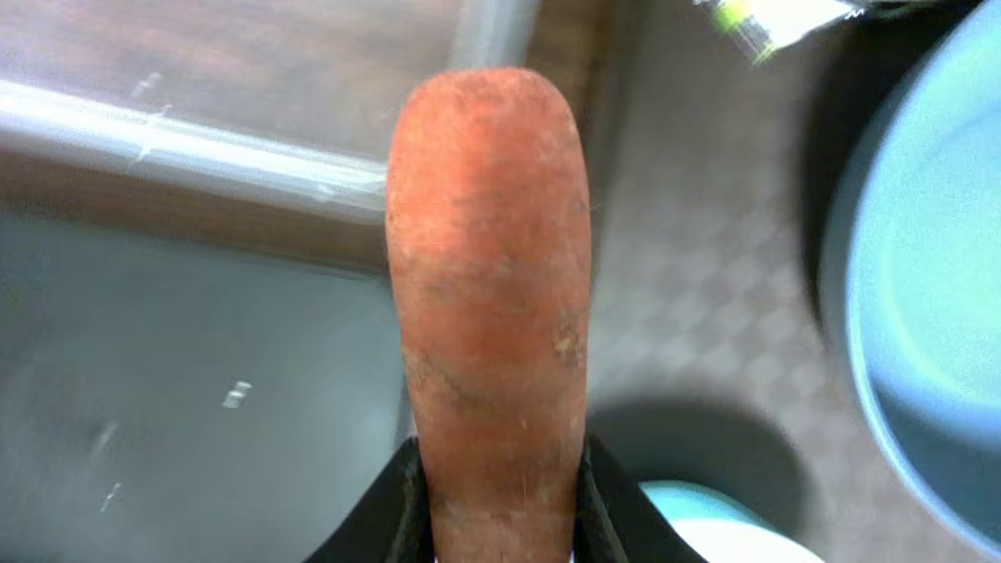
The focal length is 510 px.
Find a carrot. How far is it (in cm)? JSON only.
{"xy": [488, 213], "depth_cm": 6.2}
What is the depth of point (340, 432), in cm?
21.0
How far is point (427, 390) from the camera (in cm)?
7.2
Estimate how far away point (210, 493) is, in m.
0.216
